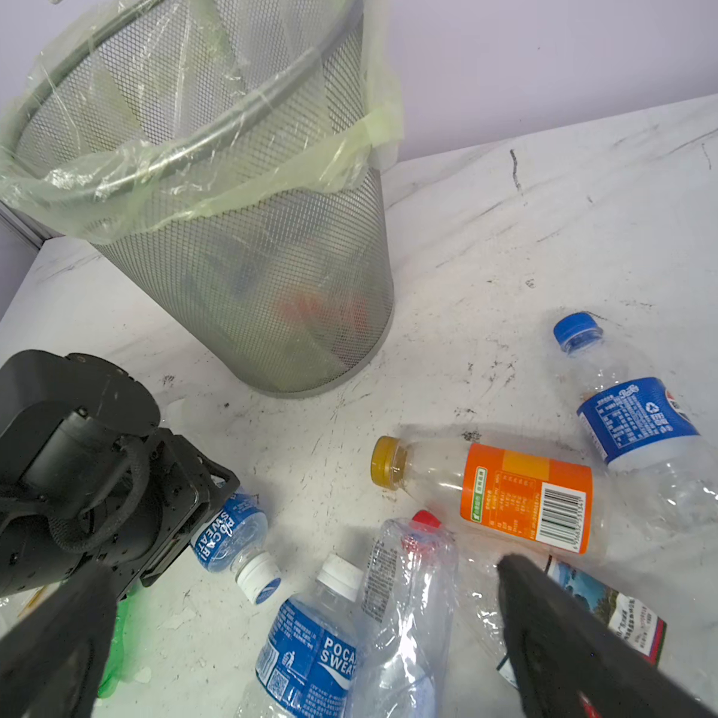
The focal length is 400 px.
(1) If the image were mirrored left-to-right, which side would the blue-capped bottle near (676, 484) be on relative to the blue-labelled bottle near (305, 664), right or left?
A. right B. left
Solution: B
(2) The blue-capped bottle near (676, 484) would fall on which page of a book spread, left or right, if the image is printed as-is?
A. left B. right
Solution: B
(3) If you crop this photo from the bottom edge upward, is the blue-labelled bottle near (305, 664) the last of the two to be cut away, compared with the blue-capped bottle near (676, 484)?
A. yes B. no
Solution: B
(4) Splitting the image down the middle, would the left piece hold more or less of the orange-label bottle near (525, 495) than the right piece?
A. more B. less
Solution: B
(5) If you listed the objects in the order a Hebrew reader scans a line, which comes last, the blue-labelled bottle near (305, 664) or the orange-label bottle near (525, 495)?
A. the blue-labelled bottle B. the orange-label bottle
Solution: A
